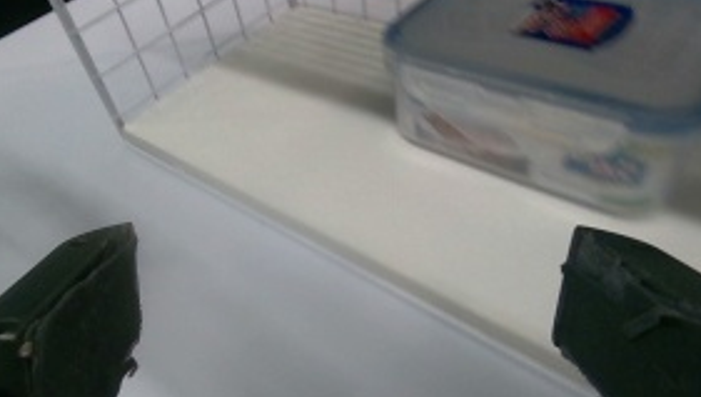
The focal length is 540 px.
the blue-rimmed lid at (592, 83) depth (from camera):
19.0 cm.
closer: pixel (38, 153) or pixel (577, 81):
Pixel (577, 81).
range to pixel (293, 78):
31.2 cm.
